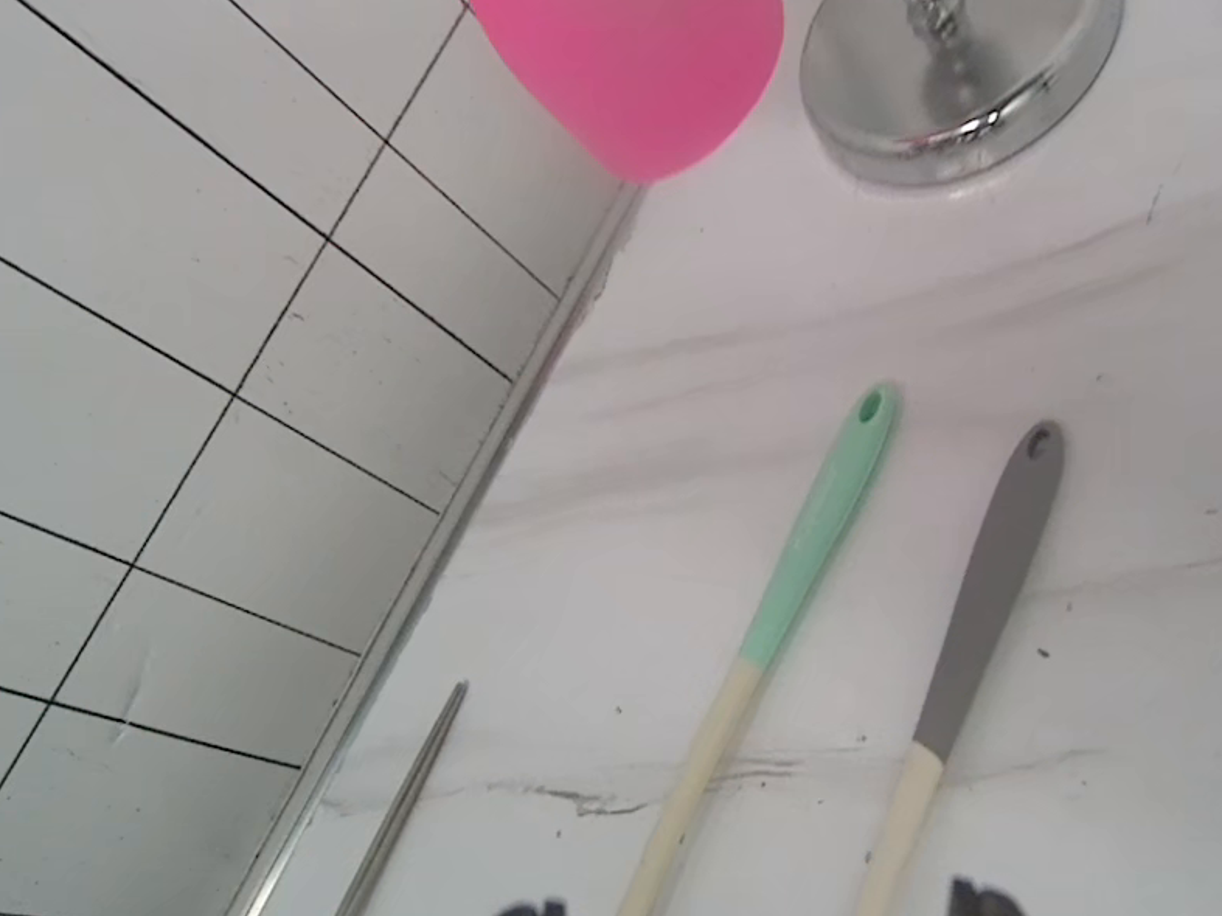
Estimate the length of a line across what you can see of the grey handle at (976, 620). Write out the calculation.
Real size ~ 11.7 cm
Opposite edges: (929, 748), (1052, 421)
Size in the image = sqrt((1052 - 929)**2 + (748 - 421)**2) = 349 px
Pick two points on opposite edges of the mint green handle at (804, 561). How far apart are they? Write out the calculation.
Real size ~ 11.6 cm
Opposite edges: (754, 665), (890, 384)
Size in the image = sqrt((890 - 754)**2 + (665 - 384)**2) = 312 px
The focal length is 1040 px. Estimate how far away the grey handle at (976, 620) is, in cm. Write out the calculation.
Depth = focal length * real size / size in the image = 1040 * 11.7 / 349 = 34.9 cm
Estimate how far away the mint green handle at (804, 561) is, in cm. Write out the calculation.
Depth = focal length * real size / size in the image = 1040 * 11.6 / 312 = 38.7 cm
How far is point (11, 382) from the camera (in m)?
0.43
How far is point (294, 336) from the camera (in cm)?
51.5
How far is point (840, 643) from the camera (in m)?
0.38
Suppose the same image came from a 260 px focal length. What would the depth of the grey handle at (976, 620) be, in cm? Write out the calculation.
Depth = focal length * real size / size in the image = 260 * 11.7 / 349 = 8.7 cm
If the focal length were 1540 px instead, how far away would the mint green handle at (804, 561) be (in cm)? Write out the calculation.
Depth = focal length * real size / size in the image = 1540 * 11.6 / 312 = 57.3 cm
